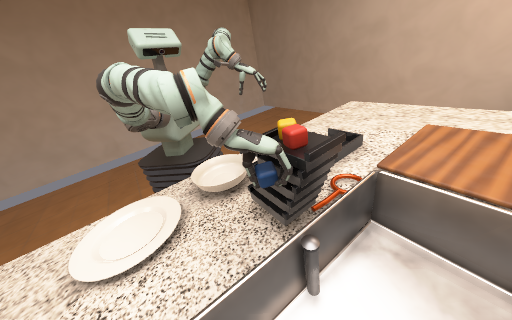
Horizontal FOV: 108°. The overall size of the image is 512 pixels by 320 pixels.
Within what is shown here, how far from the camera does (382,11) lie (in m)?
2.529

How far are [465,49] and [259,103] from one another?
4.012 m

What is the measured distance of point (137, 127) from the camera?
70.2 cm

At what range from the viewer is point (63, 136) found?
3.304 m

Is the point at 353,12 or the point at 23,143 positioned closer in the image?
the point at 353,12

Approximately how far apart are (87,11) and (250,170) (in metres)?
4.493

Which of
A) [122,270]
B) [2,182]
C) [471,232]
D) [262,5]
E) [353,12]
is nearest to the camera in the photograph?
[471,232]

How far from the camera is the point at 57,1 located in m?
2.831

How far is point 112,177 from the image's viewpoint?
3.105 meters

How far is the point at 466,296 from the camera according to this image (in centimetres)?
26.0

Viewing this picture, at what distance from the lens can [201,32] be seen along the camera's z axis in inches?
159.09

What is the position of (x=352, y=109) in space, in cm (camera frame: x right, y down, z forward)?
(52.5, -27.5, 103.1)

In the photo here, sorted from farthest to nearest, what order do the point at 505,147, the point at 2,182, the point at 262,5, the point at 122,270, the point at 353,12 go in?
the point at 262,5 > the point at 2,182 > the point at 353,12 > the point at 505,147 > the point at 122,270

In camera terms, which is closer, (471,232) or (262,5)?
(471,232)

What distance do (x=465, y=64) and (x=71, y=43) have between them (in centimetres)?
545.6

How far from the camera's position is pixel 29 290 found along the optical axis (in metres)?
0.407

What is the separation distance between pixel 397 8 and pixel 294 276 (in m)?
3.449

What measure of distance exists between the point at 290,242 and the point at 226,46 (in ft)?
2.367

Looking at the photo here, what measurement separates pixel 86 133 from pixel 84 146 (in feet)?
0.816

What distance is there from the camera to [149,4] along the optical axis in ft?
11.257

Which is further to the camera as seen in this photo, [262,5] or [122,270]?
[262,5]

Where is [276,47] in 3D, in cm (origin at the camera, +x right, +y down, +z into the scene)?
(46.2, -253.3, 426.3)

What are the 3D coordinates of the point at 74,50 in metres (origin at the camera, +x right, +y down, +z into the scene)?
(-2.949, -1.779, 3.076)
